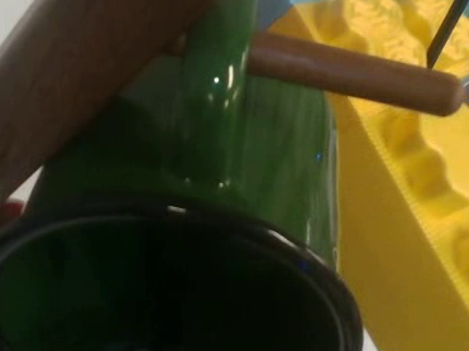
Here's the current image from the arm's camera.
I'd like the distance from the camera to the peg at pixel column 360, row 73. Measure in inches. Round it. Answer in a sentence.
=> Relative to the camera, the peg at pixel column 360, row 73 sits at a depth of 6 inches.
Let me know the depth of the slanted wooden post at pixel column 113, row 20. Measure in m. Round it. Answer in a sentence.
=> From the lens, the slanted wooden post at pixel column 113, row 20 is about 0.15 metres away.
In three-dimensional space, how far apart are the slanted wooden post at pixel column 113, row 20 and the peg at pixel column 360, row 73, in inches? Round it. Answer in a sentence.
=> From the slanted wooden post at pixel column 113, row 20 to the peg at pixel column 360, row 73 it is 2 inches.
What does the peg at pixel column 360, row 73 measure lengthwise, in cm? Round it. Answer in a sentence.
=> The longest measurement of the peg at pixel column 360, row 73 is around 5 centimetres.
